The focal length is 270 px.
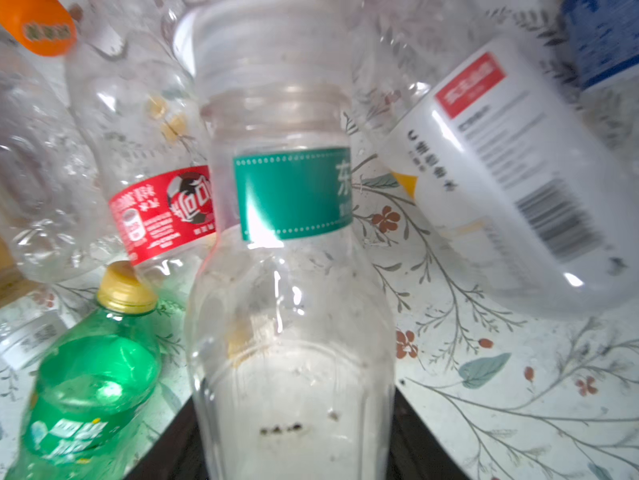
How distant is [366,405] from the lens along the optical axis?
0.083 metres

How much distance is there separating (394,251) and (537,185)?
0.267 feet

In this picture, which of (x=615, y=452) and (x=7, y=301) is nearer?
(x=7, y=301)

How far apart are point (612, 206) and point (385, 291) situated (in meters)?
0.104

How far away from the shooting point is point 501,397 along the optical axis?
0.591 ft

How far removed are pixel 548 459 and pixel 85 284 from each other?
1.077ft

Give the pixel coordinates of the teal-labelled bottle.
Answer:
[290, 291]

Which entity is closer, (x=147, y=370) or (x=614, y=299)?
(x=614, y=299)

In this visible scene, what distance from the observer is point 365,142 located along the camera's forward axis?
167 mm

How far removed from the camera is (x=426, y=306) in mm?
176

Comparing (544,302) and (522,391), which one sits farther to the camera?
(522,391)

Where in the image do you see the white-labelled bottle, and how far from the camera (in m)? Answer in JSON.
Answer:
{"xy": [511, 174], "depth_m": 0.103}

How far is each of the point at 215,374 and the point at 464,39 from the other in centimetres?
20.1

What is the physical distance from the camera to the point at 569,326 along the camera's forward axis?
17.4 cm

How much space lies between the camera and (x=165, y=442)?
0.063m

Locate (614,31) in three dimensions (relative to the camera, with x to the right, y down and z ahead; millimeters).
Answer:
(124, -83, 122)

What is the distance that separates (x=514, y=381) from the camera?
0.179 meters

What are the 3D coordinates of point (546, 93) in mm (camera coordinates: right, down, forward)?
(79, -48, 100)

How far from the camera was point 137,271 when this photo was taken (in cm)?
12.2
